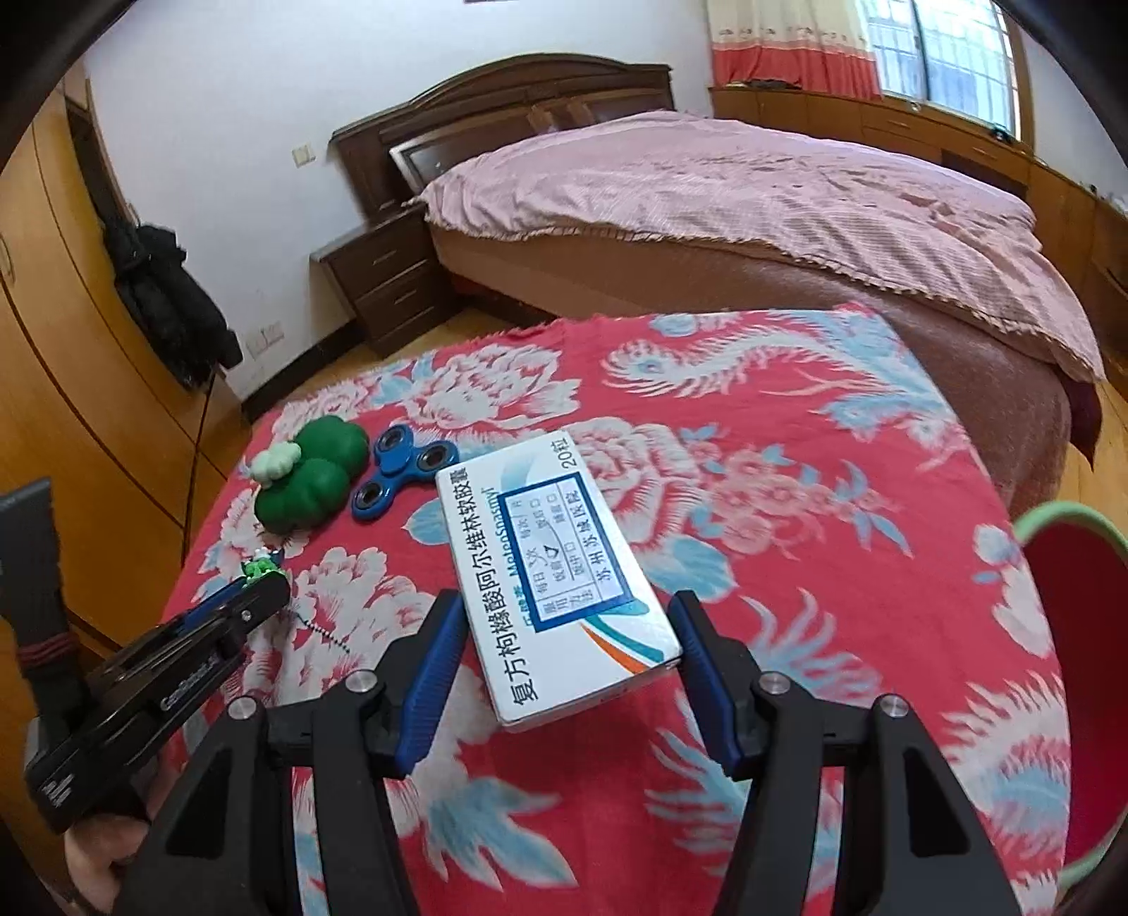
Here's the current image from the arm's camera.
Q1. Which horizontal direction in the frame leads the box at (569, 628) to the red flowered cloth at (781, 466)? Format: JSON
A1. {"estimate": "right"}

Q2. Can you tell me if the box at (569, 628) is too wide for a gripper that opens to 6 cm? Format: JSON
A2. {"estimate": false}

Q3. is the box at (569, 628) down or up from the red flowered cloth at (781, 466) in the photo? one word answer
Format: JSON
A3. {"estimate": "down"}

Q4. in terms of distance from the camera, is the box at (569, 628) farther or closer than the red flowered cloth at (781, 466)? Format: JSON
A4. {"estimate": "closer"}

